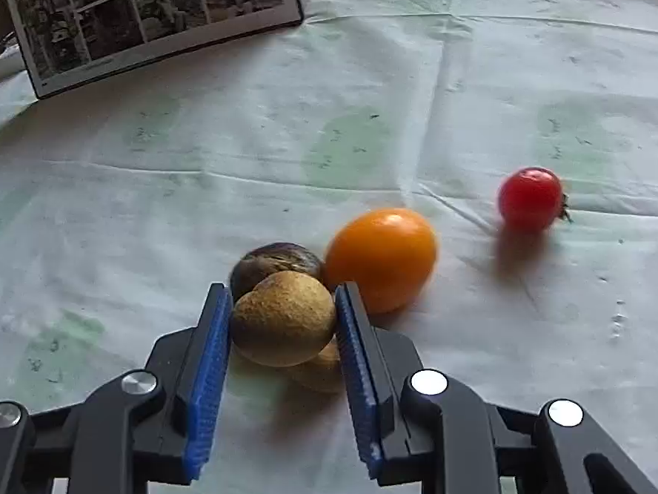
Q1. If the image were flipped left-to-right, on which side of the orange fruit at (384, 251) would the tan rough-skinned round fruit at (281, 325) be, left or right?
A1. right

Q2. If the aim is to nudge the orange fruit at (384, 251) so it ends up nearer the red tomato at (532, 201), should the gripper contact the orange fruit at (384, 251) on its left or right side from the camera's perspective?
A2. left

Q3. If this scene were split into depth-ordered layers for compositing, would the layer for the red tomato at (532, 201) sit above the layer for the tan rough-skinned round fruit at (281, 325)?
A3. no

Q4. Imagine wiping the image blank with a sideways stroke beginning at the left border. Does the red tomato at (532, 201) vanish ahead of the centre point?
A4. no

